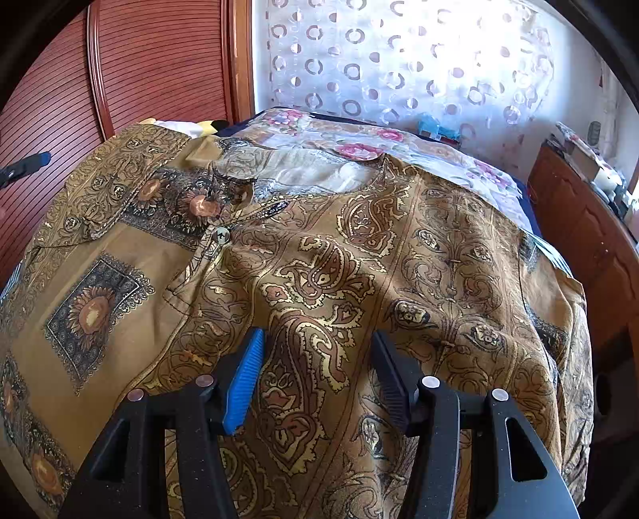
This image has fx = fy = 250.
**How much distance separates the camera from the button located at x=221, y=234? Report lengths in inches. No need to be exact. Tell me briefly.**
From where the picture was taken, the button located at x=221, y=234 is about 6 in away.

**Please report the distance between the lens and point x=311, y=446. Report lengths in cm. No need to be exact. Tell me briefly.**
Point x=311, y=446 appears at a camera distance of 8 cm.

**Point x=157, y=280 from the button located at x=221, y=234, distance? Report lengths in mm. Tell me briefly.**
distance from point x=157, y=280 to the button located at x=221, y=234 is roughly 53 mm

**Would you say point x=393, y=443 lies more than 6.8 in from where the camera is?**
no

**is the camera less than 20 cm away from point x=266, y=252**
yes

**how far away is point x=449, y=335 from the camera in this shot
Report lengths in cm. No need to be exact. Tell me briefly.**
Seen from the camera, point x=449, y=335 lies at a depth of 11 cm.

